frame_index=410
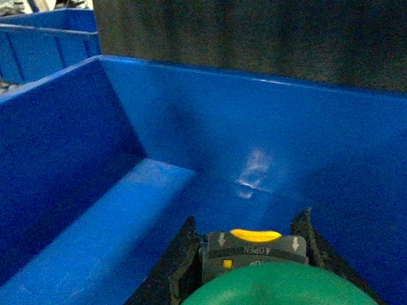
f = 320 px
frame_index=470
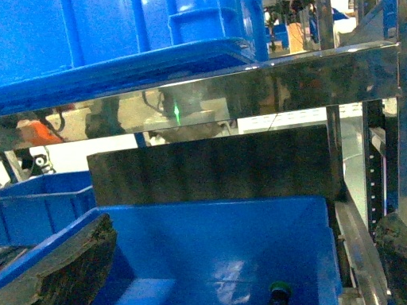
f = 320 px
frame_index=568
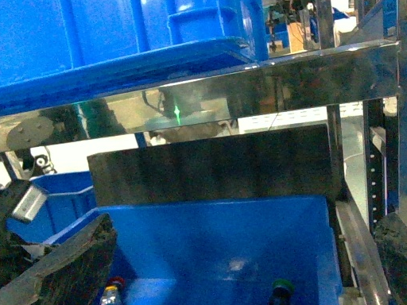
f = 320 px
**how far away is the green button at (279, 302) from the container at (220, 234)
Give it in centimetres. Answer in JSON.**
{"estimate_cm": 16.0}

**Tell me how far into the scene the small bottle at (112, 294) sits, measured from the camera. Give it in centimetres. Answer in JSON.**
{"estimate_cm": 59.8}

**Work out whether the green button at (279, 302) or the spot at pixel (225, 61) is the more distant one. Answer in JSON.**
{"estimate": "green button at (279, 302)"}

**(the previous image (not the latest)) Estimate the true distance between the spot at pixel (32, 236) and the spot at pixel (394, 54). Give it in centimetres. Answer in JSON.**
{"estimate_cm": 106.8}

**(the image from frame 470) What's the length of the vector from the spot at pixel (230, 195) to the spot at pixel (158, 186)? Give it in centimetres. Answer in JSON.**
{"estimate_cm": 14.4}

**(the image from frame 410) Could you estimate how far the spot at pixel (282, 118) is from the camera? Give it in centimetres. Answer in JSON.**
{"estimate_cm": 37.1}

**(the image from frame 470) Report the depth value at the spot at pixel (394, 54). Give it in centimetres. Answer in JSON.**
{"estimate_cm": 21.0}

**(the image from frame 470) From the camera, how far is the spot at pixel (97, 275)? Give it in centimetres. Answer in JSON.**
{"estimate_cm": 11.8}

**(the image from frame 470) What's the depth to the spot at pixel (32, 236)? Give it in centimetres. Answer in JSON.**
{"estimate_cm": 99.4}

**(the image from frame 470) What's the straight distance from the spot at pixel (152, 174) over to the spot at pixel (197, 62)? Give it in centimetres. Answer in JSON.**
{"estimate_cm": 38.9}

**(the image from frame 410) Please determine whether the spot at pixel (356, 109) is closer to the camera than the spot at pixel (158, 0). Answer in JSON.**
{"estimate": true}

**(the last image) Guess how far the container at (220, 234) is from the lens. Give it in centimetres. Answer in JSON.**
{"estimate_cm": 59.3}

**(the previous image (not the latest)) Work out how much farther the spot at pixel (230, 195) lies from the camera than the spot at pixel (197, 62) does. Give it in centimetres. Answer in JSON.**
{"estimate_cm": 31.3}

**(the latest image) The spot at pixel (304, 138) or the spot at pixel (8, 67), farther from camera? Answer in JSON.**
{"estimate": "spot at pixel (304, 138)"}

